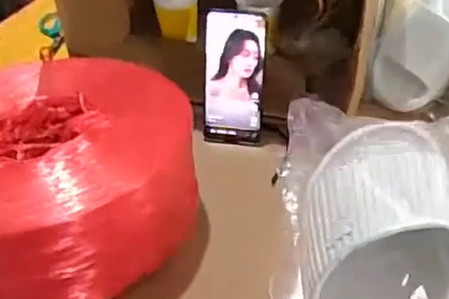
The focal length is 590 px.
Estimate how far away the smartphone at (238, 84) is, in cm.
73.0
